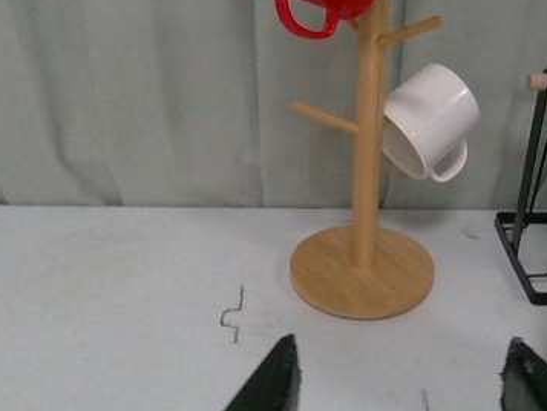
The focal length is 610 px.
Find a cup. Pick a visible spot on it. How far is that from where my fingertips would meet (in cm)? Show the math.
Where the fingertips would meet: at (387, 342), depth ≈ 10.2 cm
Cup: at (431, 111), depth ≈ 46.6 cm
Ahead = object depth - fingertip depth = 46.6 - 10.2 = 36.4 cm
Right of the fingertips ≈ 6.5 cm
Down from the fingertips ≈ -9.9 cm
Straight-line distance = sqrt(ahead^2 + right^2 + down^2) = sqrt(36.4^2 + 6.5^2 + (-9.9)^2) = 38.3 cm
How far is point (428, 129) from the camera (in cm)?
46.4
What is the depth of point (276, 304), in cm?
50.6
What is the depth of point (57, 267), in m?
0.545
